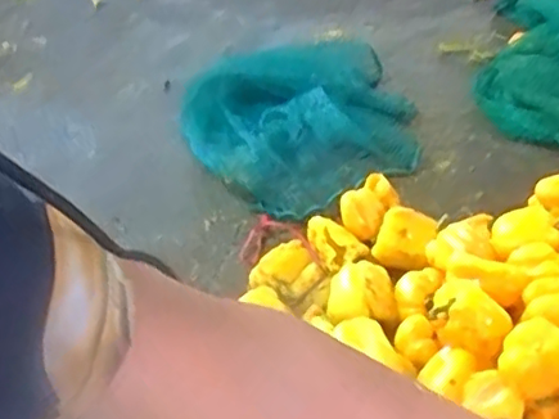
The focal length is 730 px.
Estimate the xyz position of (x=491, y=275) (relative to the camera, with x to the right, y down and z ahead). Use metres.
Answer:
(0.266, 0.083, 0.912)

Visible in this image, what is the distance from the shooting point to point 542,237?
985 mm

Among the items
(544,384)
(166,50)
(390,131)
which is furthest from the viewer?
(166,50)

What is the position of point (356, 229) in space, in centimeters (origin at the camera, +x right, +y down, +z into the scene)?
(12.0, 3.1, 113.9)

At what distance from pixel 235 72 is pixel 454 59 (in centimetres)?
52.2

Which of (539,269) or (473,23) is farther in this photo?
(473,23)

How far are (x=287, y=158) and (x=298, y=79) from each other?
0.846 ft

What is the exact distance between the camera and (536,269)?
0.91 meters

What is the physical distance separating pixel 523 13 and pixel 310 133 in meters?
0.79

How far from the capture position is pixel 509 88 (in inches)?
59.01

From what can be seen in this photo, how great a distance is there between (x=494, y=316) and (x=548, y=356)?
8.8 centimetres

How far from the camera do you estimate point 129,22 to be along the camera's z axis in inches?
87.37

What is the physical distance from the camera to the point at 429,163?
4.452 ft

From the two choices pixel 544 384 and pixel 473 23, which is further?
pixel 473 23

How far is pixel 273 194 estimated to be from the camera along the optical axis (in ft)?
4.08

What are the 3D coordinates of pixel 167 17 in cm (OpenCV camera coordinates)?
(-33.0, -56.7, 217.5)

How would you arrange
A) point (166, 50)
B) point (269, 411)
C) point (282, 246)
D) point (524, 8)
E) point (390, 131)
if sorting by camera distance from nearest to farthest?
point (269, 411), point (282, 246), point (390, 131), point (524, 8), point (166, 50)

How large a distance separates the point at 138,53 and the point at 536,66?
1.17 metres

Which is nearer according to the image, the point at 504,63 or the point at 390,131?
the point at 390,131

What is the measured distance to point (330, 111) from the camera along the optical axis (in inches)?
54.12

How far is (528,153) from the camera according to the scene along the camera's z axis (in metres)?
1.34

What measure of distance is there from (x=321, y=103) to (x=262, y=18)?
0.76 m

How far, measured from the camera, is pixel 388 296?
0.99 meters
